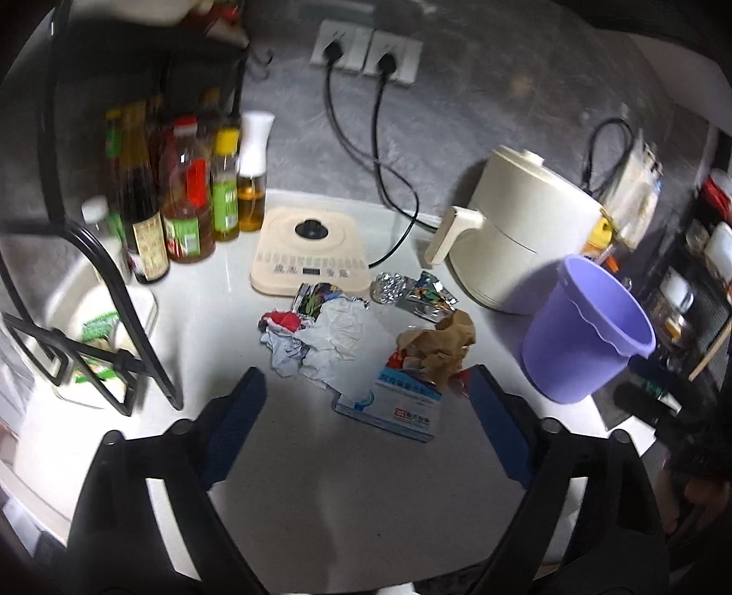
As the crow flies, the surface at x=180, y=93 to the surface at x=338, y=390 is 0.538 metres.
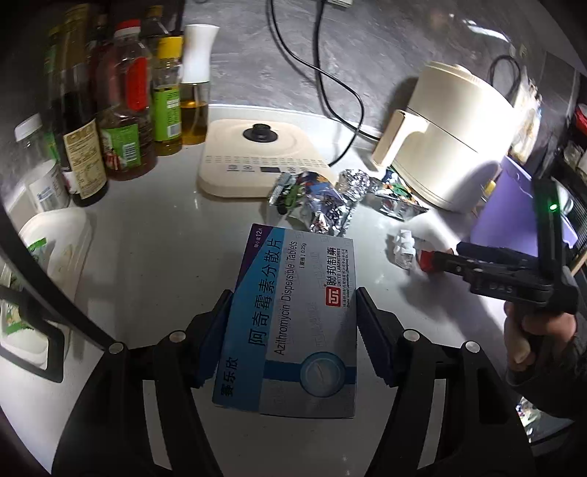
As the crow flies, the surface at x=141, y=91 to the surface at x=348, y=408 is 0.341 metres.
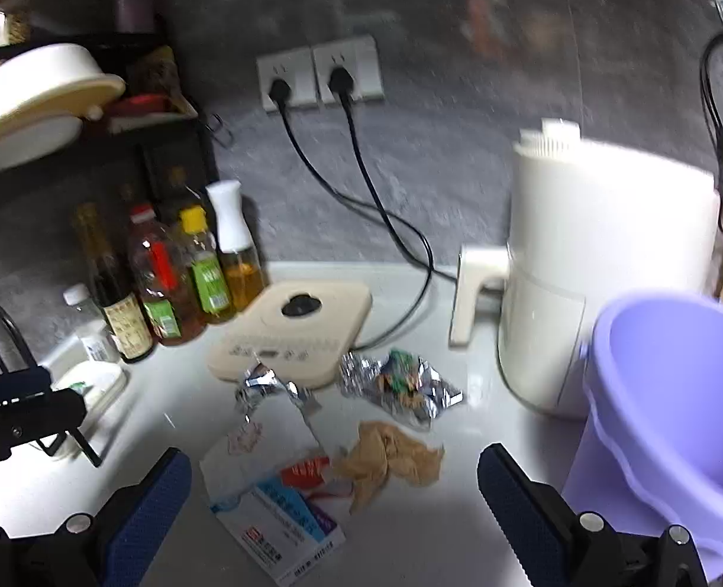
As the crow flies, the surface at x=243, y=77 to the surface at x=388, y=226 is 0.321 metres.
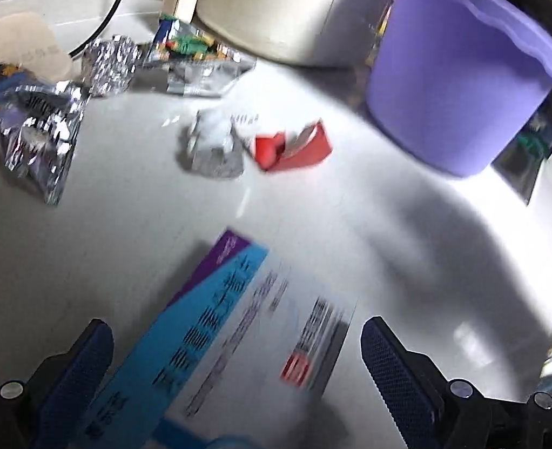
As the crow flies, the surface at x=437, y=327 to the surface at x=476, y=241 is 0.111 metres.
